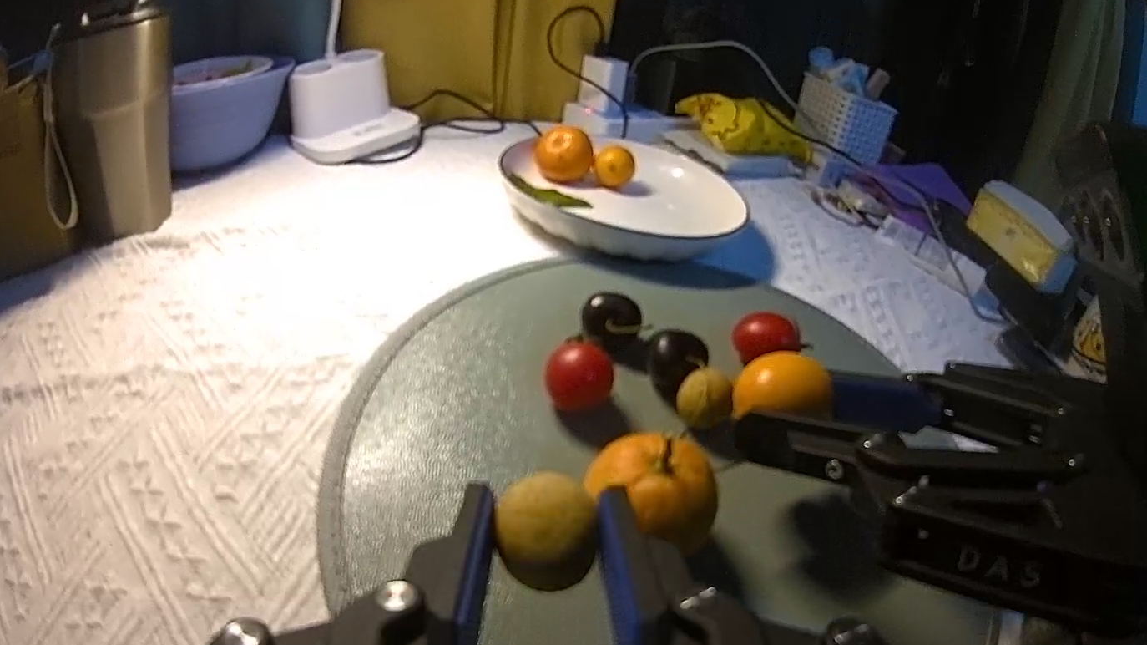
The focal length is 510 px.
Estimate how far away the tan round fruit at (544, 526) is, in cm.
11.7
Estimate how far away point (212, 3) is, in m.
0.31
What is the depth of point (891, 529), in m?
0.09
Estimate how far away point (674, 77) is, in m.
0.46
